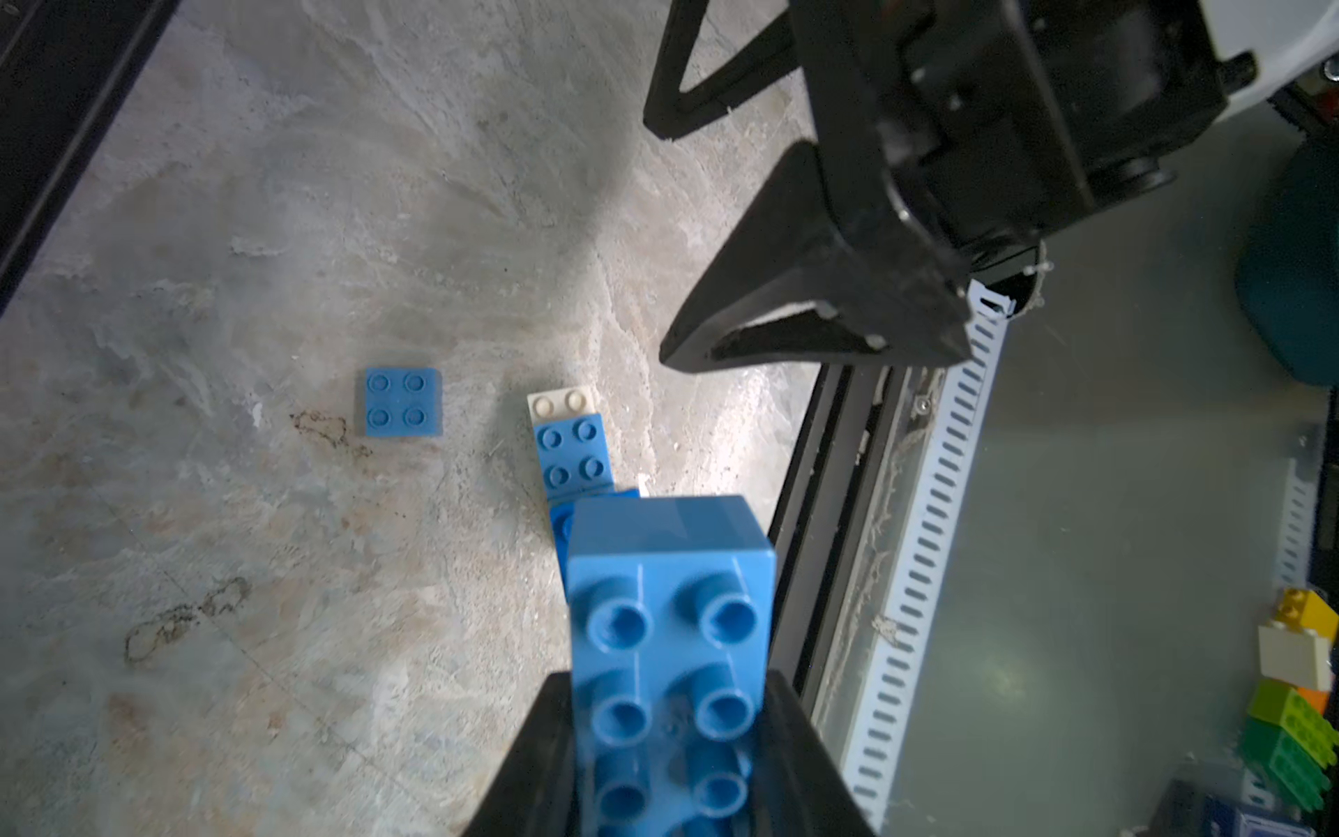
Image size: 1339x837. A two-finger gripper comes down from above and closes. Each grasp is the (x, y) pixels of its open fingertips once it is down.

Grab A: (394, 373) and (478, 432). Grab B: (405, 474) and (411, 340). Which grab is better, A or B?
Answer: B

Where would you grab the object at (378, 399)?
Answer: [[351, 405], [466, 406]]

